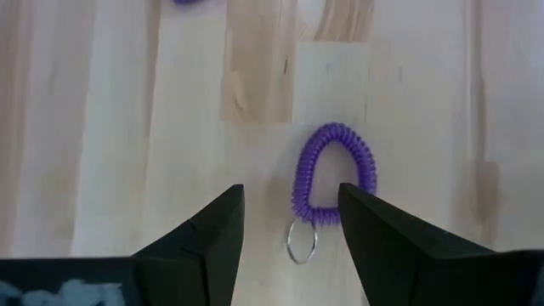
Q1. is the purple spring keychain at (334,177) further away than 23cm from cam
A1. No

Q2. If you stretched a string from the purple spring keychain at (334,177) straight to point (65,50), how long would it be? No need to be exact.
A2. 19cm

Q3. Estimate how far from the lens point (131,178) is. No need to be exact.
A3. 17cm

